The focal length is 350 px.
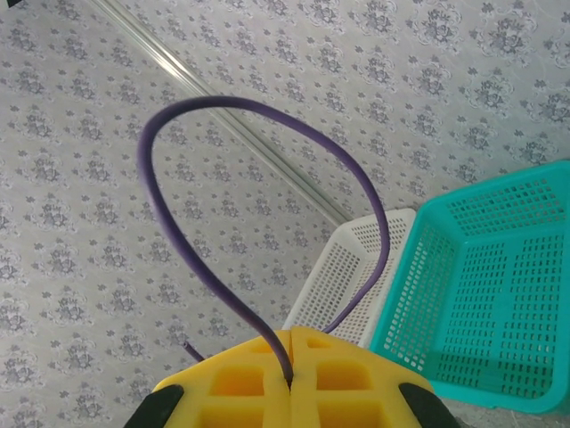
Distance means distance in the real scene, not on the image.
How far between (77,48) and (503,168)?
33.86 inches

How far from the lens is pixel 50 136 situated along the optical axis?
0.66 meters

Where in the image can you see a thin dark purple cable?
(233, 101)

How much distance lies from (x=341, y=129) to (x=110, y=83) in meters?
0.50

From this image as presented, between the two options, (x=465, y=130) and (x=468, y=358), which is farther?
(x=465, y=130)

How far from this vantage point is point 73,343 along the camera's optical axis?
61.4 cm

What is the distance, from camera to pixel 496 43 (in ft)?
1.50

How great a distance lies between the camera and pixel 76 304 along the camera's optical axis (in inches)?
24.70

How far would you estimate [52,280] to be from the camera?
61.7cm

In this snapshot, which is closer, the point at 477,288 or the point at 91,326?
the point at 477,288

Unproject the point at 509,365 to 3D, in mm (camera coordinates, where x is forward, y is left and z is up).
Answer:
(465, -302, -204)

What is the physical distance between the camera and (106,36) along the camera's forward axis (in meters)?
0.74

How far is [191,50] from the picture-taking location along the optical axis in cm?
74.8

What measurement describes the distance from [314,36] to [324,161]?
1.005ft

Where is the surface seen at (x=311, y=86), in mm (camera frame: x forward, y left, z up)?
(669, -48, 245)

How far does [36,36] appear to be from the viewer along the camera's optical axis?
2.227 feet

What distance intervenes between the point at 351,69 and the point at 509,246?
40.5 cm

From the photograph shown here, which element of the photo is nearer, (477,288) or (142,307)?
(477,288)
